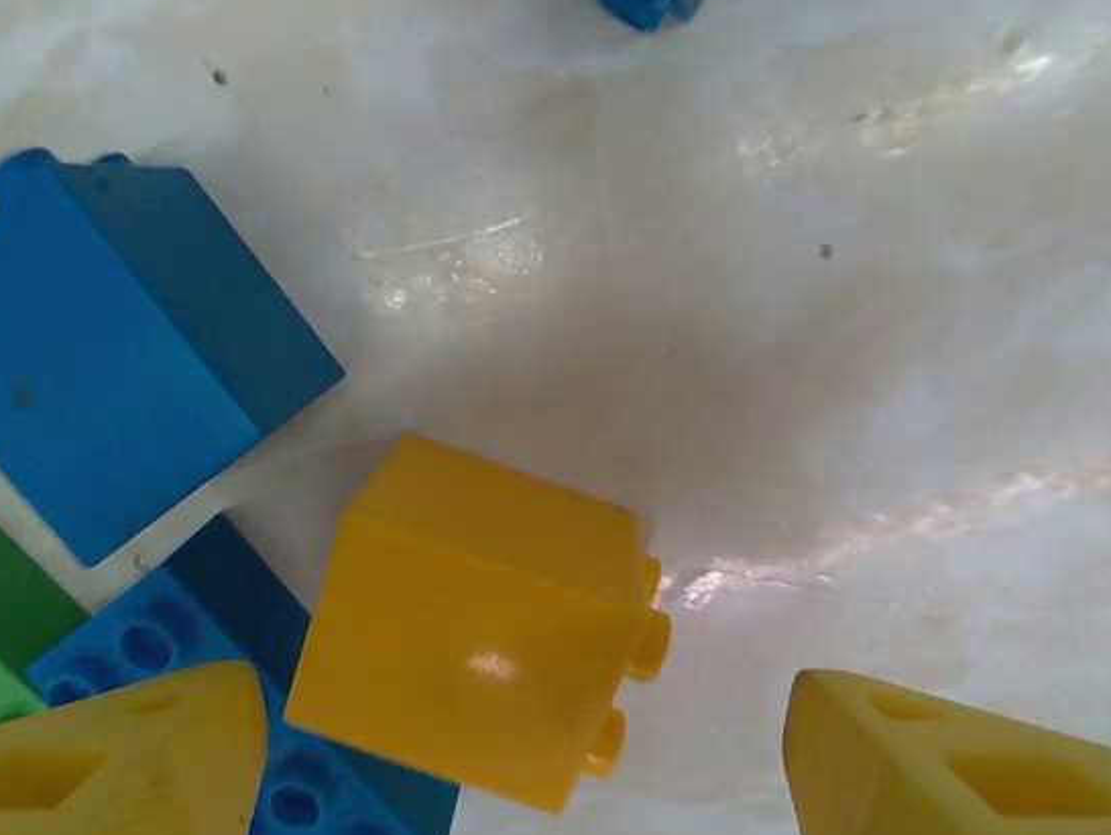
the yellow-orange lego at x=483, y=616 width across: 0.038 m.
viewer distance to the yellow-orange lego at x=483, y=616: 0.096 m.
